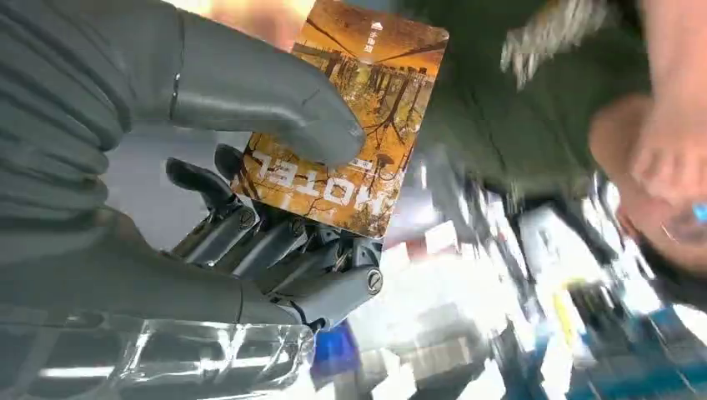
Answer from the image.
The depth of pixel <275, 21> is 19.3 inches.
